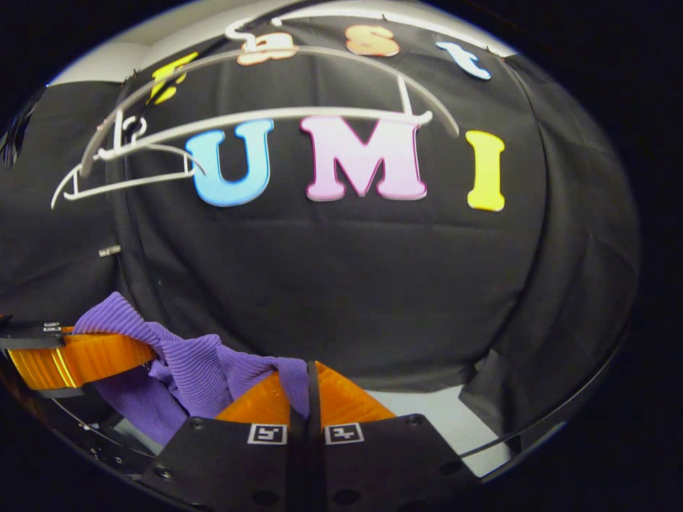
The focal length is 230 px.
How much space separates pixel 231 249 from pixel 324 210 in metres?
0.348

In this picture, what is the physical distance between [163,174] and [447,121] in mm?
992

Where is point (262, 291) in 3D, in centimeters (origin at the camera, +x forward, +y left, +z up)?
(76.4, 27.6, -14.3)

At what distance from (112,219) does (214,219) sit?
0.513 m

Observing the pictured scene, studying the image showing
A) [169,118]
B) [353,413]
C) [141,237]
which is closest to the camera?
[353,413]

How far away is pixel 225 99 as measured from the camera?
0.517m

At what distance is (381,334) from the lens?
822 mm

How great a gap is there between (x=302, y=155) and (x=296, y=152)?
0.066 ft

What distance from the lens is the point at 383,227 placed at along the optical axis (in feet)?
2.212

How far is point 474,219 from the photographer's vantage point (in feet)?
2.139

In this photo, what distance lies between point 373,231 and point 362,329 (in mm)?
416

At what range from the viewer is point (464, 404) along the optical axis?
2.605ft

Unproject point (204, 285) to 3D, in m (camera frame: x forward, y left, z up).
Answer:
(0.763, 0.527, -0.130)

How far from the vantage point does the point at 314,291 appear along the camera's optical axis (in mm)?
759

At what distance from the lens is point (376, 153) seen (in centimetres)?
59.0

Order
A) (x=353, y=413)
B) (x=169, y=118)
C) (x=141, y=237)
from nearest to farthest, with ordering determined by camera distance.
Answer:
(x=353, y=413), (x=169, y=118), (x=141, y=237)

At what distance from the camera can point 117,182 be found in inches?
21.03

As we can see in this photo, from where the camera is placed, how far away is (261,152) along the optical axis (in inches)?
23.38

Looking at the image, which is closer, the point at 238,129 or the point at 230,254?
the point at 238,129

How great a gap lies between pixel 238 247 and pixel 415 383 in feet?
3.436

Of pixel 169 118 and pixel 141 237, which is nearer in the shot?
pixel 169 118

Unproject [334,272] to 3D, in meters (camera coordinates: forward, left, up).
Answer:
(0.732, 0.023, -0.058)

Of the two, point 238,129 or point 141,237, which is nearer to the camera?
point 238,129
